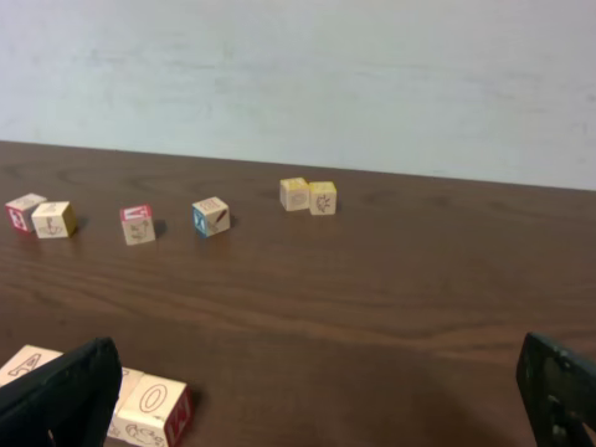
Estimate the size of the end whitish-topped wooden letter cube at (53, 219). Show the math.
Real size ≈ 3.9 cm
Edges: (53, 202), (55, 238)
Apparent size = √((55 - 53)² + (238 - 202)²) = 36 px
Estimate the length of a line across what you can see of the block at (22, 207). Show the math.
Real size ≈ 4.0 cm
Edges: (14, 228), (29, 193)
Apparent size = √((29 - 14)² + (228 - 193)²) = 38 px
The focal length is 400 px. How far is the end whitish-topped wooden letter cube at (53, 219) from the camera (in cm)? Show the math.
Depth = focal length × real size / apparent size = 400 × 3.9 / 36 = 43.3 cm
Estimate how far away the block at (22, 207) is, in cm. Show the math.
Depth = focal length × real size / apparent size = 400 × 4.0 / 38 = 42.1 cm
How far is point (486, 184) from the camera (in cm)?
57.6
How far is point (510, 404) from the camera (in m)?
0.273
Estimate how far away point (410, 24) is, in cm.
48.3
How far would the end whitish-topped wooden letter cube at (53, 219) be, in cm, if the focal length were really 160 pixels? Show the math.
Depth = focal length × real size / apparent size = 160 × 3.9 / 36 = 17.3 cm
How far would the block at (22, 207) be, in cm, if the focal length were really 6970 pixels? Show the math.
Depth = focal length × real size / apparent size = 6970 × 4.0 / 38 = 733.7 cm
